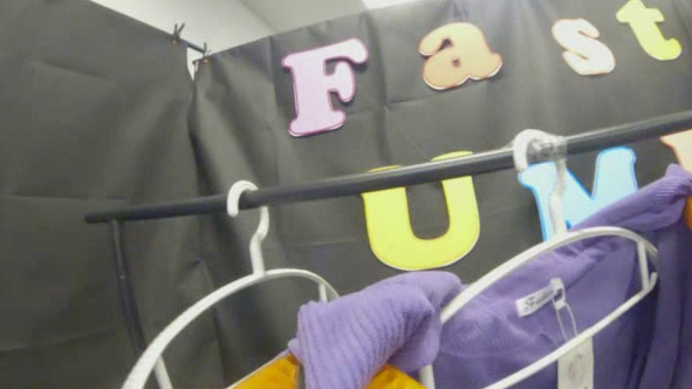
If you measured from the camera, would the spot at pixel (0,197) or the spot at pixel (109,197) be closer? the spot at pixel (0,197)
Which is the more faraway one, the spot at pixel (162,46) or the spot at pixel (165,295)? the spot at pixel (162,46)
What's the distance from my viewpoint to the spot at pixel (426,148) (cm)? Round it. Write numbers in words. ninety-eight centimetres
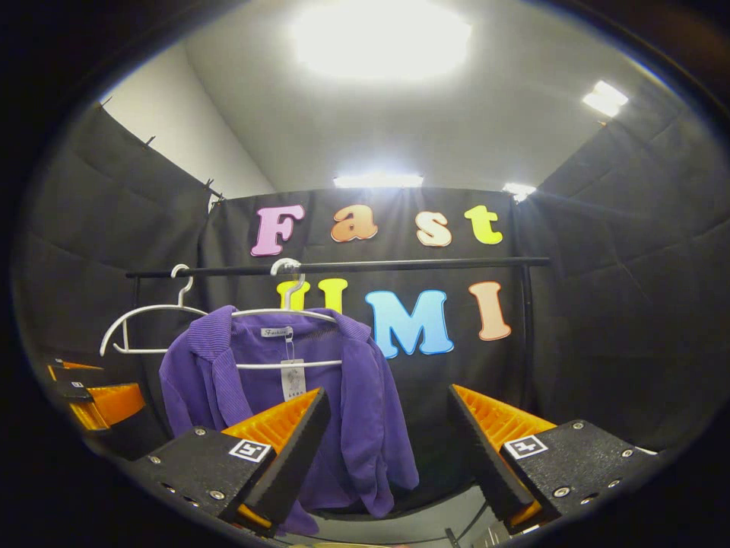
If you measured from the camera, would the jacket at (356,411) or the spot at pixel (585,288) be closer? the jacket at (356,411)
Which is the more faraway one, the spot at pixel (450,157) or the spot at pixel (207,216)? the spot at pixel (450,157)
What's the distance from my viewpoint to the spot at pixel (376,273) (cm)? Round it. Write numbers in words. one hundred four centimetres
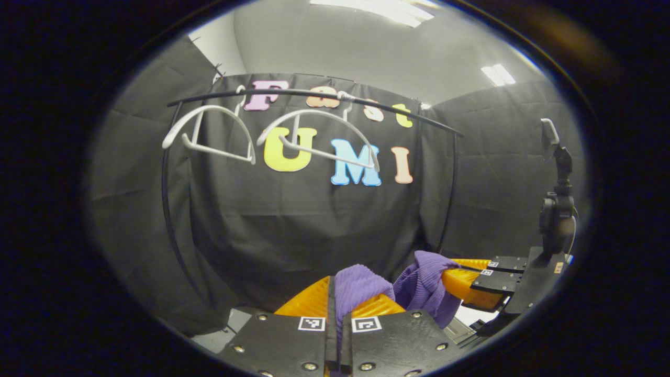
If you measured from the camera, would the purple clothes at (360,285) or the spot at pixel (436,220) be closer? the purple clothes at (360,285)
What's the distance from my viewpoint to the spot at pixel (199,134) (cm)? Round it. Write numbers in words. seventy-seven centimetres
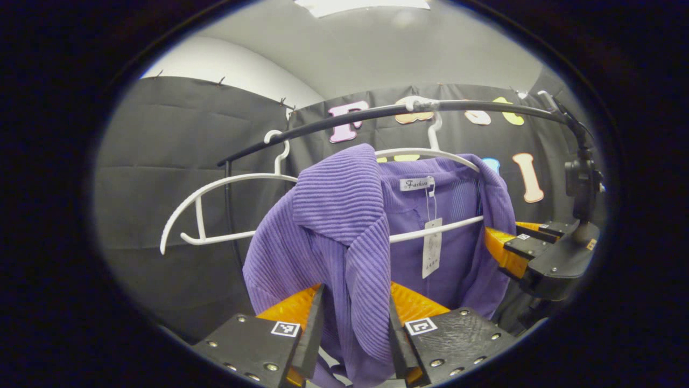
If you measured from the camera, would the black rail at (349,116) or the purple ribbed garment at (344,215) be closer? the purple ribbed garment
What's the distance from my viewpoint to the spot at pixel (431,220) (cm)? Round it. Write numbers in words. twenty-one centimetres
